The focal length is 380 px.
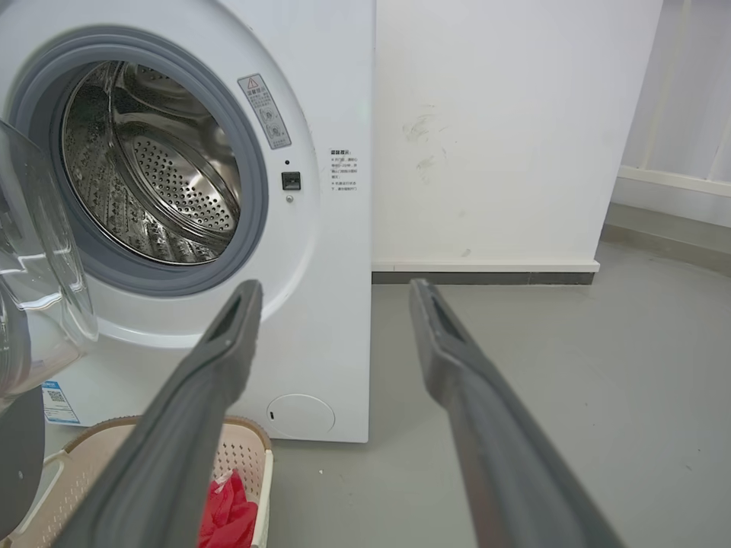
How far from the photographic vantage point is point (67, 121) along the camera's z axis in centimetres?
48.4

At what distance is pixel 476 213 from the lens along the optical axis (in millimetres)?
1075

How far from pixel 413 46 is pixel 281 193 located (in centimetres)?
64.7

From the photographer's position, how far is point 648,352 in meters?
0.921

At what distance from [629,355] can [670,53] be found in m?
1.035

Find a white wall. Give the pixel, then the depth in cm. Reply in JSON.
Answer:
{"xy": [499, 129], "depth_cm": 97.8}

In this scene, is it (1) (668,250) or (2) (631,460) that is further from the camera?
(1) (668,250)

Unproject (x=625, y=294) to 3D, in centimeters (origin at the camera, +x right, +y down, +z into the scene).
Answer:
(74.2, 5.8, 114.6)

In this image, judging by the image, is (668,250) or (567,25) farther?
(668,250)

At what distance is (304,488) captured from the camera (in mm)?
610

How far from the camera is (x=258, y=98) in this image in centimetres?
40.6

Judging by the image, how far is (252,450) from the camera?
1.796 feet

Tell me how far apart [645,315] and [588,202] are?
331mm

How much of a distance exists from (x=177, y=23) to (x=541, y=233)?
1019mm

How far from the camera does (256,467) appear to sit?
1.829 feet

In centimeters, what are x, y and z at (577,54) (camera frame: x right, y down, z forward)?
(48.8, -50.9, 90.1)

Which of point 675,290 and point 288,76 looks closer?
point 288,76

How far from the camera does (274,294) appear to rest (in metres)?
0.522
